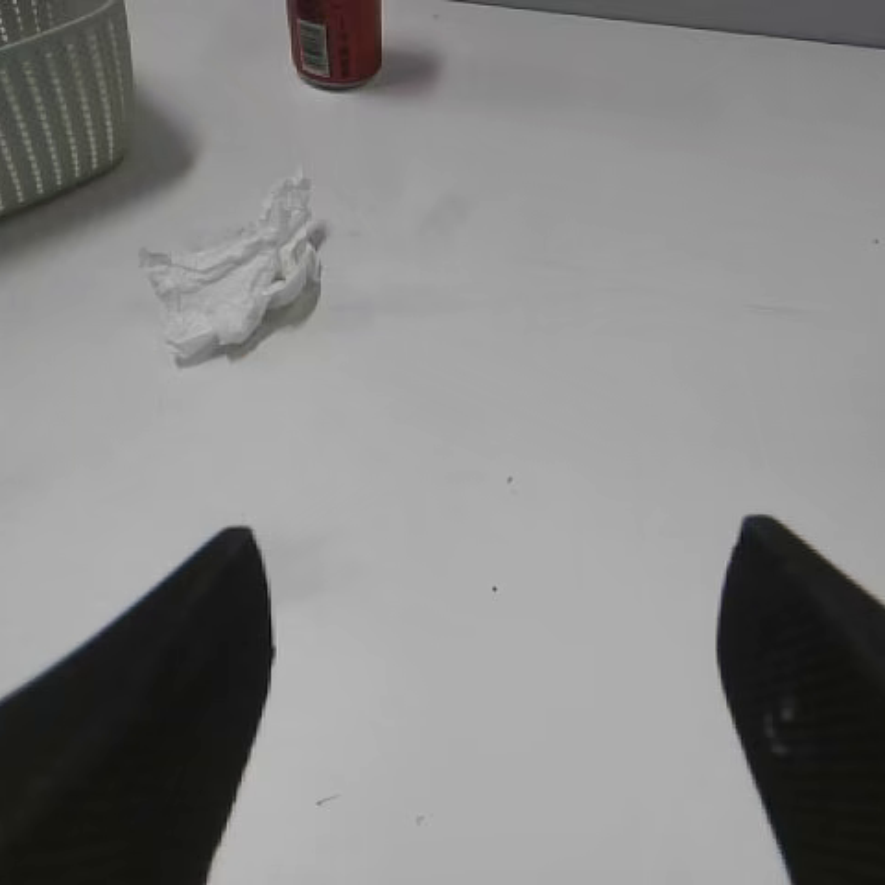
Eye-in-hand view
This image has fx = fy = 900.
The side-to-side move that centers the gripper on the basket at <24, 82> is 8.5 inches left.
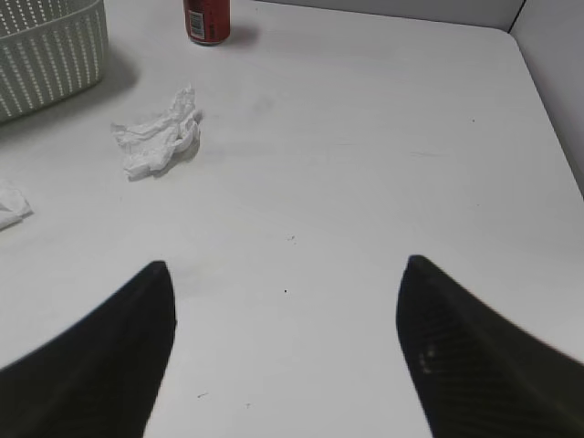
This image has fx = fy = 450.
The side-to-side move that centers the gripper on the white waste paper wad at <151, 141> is 5.3 inches left.
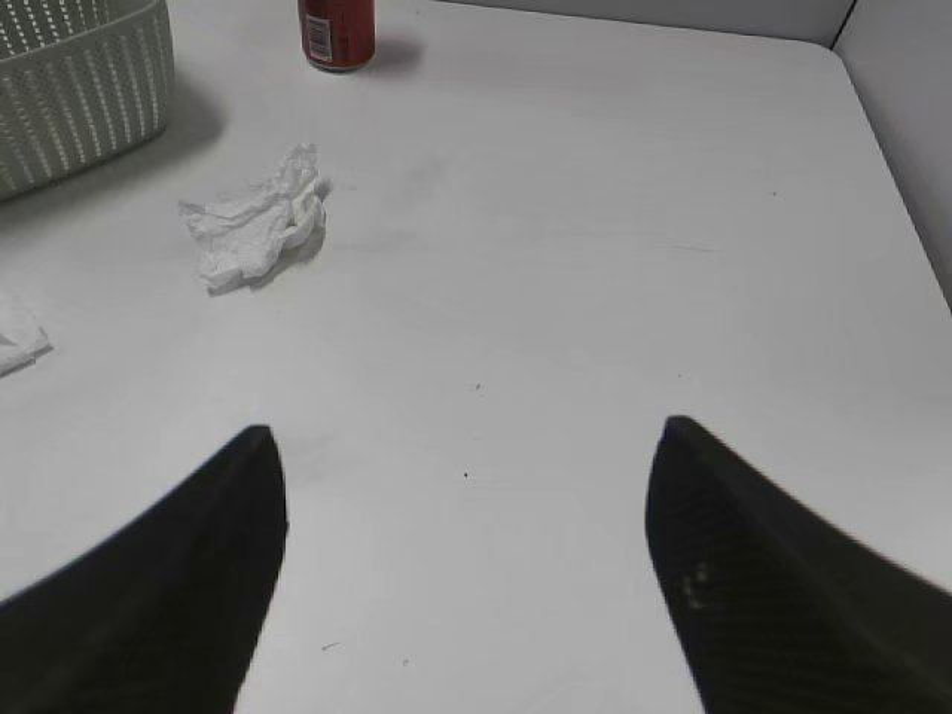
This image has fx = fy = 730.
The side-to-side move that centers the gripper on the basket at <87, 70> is 8.6 inches left.
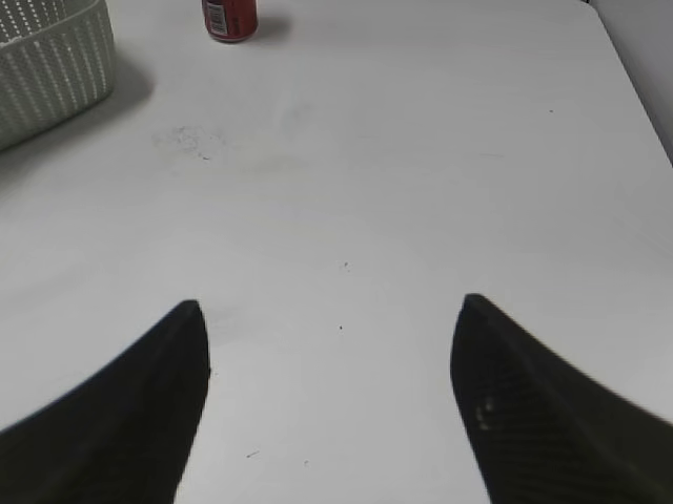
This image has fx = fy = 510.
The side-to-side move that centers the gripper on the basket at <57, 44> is 8.6 inches left.
